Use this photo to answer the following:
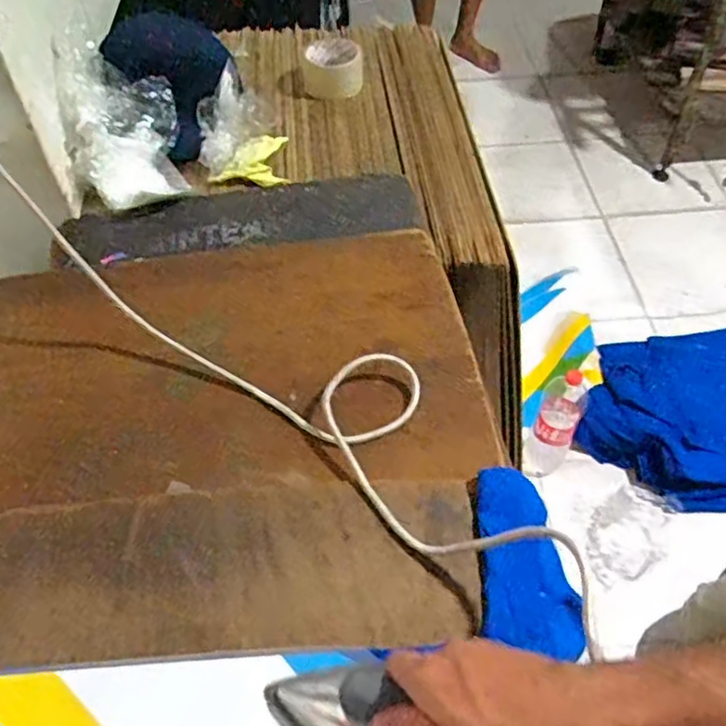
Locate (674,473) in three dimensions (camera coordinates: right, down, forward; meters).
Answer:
(0.664, 0.236, 1.427)

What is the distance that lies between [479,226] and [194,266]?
34.7 centimetres

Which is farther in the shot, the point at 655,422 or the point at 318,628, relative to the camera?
the point at 655,422

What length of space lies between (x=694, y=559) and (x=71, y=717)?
129.3cm

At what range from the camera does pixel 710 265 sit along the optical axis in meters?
1.87

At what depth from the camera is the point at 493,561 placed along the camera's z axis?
554mm

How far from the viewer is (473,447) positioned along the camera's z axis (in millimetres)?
625

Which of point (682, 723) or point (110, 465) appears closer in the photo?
point (682, 723)

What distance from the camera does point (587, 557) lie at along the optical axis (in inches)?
54.01

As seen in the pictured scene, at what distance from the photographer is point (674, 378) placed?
159.3 cm

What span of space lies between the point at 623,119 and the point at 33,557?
2.25m

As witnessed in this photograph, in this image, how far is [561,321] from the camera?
5.726 feet

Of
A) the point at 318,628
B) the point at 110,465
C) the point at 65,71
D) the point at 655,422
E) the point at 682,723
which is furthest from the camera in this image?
the point at 655,422

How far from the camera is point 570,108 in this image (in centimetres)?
237.7

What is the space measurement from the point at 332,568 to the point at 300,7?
2045 millimetres

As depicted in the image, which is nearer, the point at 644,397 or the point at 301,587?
the point at 301,587

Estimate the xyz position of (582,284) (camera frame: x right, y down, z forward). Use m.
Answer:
(0.599, -0.214, 1.826)

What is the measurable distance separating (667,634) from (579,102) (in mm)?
1833

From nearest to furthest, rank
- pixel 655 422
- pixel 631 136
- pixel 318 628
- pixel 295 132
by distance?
pixel 318 628, pixel 295 132, pixel 655 422, pixel 631 136

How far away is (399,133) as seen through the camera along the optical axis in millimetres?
956

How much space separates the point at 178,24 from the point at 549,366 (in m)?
1.17

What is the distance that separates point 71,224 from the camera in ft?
2.71

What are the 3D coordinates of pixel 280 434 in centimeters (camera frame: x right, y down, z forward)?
(-7.9, 6.8, 64.0)
